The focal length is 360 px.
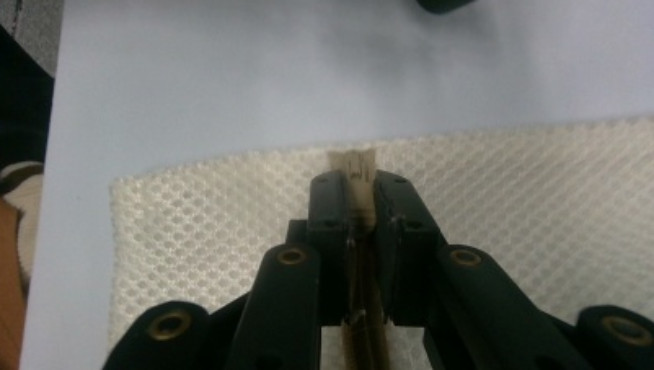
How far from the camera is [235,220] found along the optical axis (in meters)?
0.120

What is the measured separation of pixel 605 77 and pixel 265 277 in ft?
0.464

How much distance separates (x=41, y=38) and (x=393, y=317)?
125.3cm

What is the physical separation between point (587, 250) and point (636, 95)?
62 millimetres

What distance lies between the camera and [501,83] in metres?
0.131

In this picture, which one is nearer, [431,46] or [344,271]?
[344,271]

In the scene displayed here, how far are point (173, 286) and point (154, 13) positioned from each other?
111mm

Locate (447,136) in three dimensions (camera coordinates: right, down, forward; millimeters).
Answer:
(43, -17, 126)

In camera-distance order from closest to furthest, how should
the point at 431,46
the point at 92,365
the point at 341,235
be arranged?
the point at 341,235, the point at 92,365, the point at 431,46

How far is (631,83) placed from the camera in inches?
5.02

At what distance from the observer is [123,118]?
0.441ft

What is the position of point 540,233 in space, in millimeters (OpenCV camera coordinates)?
(68, 16, 114)

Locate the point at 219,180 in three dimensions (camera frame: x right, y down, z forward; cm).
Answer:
(-3.7, -0.2, 12.3)

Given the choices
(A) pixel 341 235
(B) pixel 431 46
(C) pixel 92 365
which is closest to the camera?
(A) pixel 341 235

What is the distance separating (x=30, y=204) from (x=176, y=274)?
0.149m

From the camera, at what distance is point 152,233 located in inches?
4.70

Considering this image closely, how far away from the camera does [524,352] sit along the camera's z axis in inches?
1.77

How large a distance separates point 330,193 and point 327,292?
24mm

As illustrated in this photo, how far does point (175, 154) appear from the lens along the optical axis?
0.427 feet

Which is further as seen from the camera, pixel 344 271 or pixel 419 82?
pixel 419 82

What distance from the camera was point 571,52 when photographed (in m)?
0.132

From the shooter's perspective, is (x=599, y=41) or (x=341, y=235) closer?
(x=341, y=235)

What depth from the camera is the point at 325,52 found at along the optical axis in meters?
0.137
